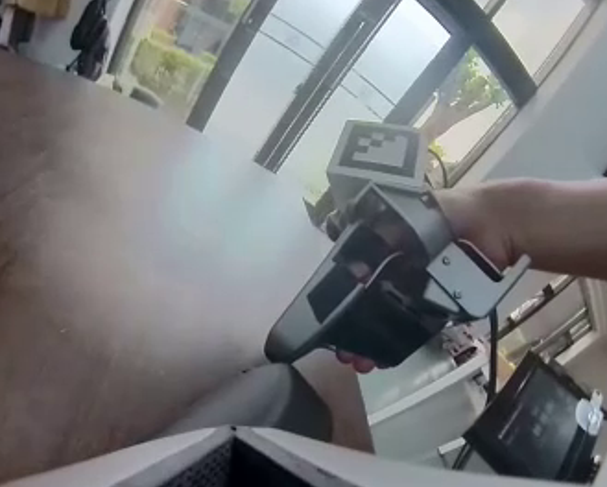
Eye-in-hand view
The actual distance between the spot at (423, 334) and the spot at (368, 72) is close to 2818 mm.
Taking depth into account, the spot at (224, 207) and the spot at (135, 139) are 182 mm apart.
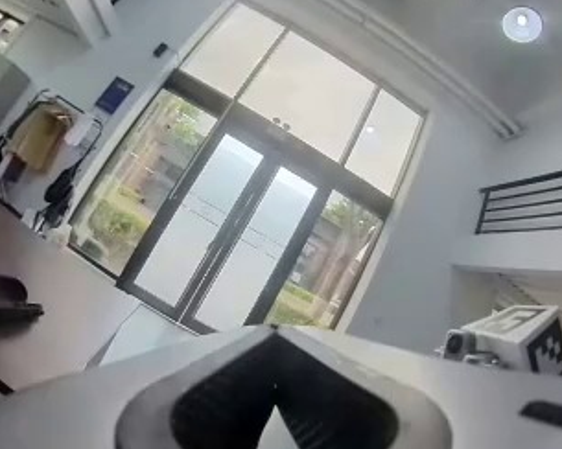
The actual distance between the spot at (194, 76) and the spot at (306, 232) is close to 2567 mm.
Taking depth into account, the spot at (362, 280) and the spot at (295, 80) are 2881 mm apart.
